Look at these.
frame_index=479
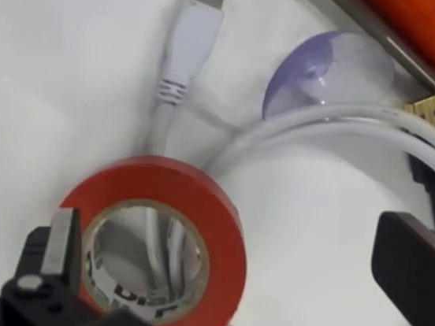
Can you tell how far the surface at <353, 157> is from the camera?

About 21.6 cm.

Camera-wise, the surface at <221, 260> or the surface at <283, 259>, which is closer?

Should be the surface at <221, 260>.

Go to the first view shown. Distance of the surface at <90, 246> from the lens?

I'd estimate 17.8 cm.

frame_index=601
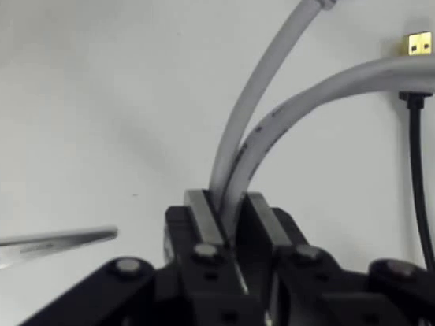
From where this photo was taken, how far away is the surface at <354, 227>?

That's 30.6 cm.

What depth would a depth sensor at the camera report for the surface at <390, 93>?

28.7 cm or so.

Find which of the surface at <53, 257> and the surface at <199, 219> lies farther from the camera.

Looks like the surface at <53, 257>.

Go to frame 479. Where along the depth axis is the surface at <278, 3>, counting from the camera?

Close to 19.9 cm.

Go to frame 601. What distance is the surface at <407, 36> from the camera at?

Roughly 27.7 cm.

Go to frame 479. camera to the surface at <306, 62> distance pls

It's roughly 20.4 cm from the lens.

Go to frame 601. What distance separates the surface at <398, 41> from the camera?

Roughly 27.8 cm.

